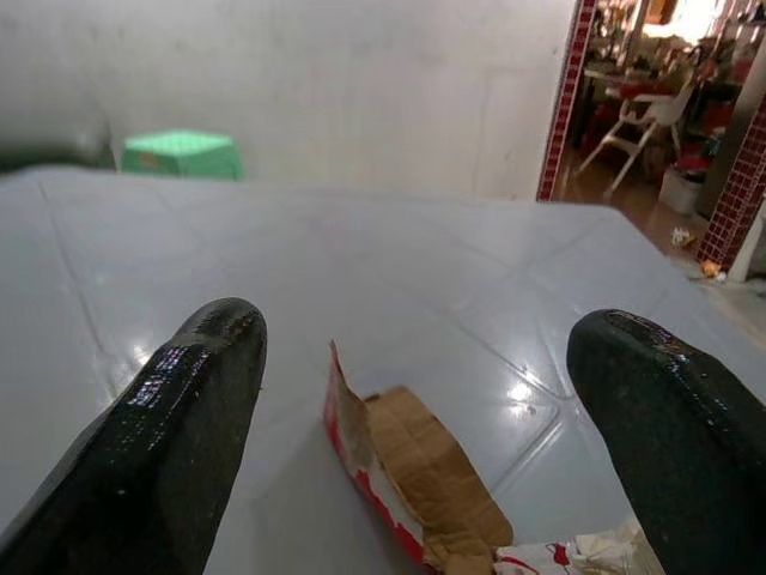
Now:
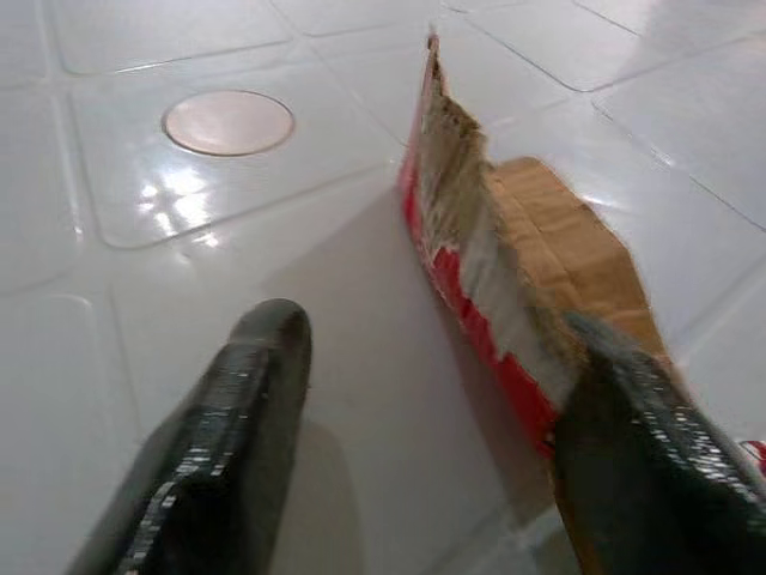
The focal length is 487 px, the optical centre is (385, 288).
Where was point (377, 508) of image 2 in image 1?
out of view
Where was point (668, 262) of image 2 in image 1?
[479, 445]
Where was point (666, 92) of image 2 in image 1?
[492, 316]
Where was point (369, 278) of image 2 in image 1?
[303, 484]
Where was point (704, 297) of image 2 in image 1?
[498, 465]
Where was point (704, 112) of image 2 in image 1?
[515, 328]
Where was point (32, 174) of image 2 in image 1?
hidden
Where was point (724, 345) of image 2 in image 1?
[505, 495]
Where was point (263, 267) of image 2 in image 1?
[241, 487]
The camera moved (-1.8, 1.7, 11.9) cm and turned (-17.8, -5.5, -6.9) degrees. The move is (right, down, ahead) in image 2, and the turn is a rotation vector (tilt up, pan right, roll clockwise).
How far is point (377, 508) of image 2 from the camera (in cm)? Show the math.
Same point in image 1: out of view, so can't triangulate
Depth by eye ≈ 9.3 cm
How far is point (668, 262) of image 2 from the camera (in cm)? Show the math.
Same point in image 1: (479, 445)
Lens distortion: small
Corrected for the turn = (479, 445) rotated by (17.8, 5.5, 6.9) degrees = (512, 303)
Disparity in x = 512 - 668 = -156 px
Pixels from centre = 512 - 385 = 127 px
Depth = (focal length · move right - pixels from centre · move ahead) / disparity = (487 · (-1.8) - 127 · 11.9) / (-156) = (-876.6 - 1511.3) / (-156) = -2387.9 / (-156) = 15.3 cm
